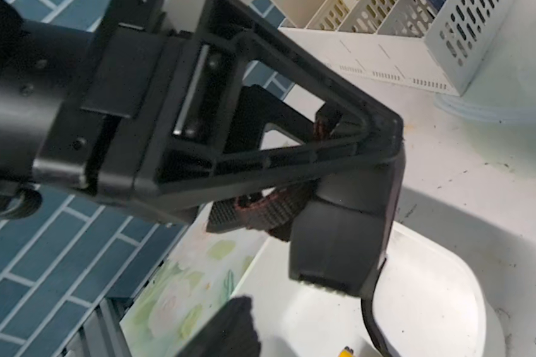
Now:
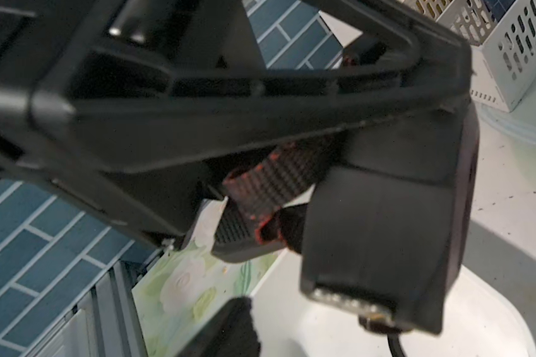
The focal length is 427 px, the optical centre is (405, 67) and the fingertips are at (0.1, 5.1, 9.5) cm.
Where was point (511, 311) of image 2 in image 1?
[468, 271]
